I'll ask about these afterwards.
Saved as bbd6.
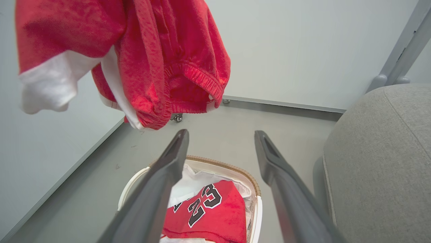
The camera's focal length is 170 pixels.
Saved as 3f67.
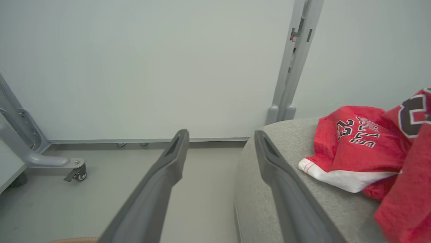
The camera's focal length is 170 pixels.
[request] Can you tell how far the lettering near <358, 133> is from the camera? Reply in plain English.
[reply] It's 214mm away.
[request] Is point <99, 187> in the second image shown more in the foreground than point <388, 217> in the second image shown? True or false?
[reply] False.
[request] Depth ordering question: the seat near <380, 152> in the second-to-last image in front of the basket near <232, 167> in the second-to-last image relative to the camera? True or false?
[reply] True.
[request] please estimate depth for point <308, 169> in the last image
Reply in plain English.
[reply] 238mm from the camera.
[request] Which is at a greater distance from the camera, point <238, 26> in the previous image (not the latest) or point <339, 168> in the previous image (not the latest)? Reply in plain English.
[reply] Point <238, 26> in the previous image (not the latest) is deeper.
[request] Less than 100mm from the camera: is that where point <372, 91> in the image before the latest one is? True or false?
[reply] False.
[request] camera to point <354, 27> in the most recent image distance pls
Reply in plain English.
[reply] About 483mm from the camera.
